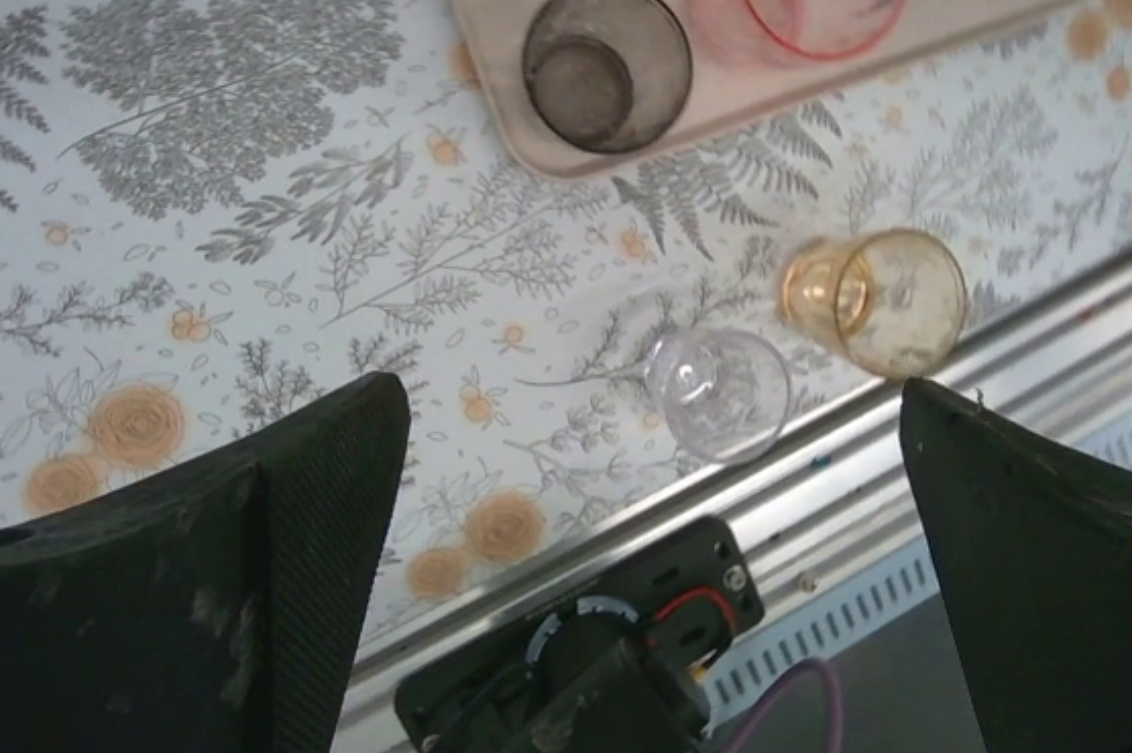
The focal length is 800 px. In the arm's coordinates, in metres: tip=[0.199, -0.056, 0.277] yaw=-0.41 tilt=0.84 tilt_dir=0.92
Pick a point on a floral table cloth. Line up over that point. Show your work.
Floral table cloth: pixel (265, 200)
Going straight down, the gripper lands at: (519, 296)
Gap right in the image ≈ -0.120 m
Gap up in the image ≈ 0.048 m
Image right, in the arm's axes = (cos(yaw), sin(yaw)) = (cos(-0.41), sin(-0.41)) = (0.917, -0.399)
Image up, in the arm's axes = (-sin(yaw), cos(yaw)) = (0.399, 0.917)
Move = gap right * image right + gap up * image up = -0.120 * (0.917, -0.399) + 0.048 * (0.399, 0.917) = (-0.091, 0.092) m
Goal = tip + move = (0.199, -0.056) + (-0.091, 0.092) = (0.108, 0.036) m
Distance to move = sqrt((-0.091)^2 + 0.092^2) = 0.129 m
Lined up before moving (within 0.02 m)? 0.129 >= 0.02, so no
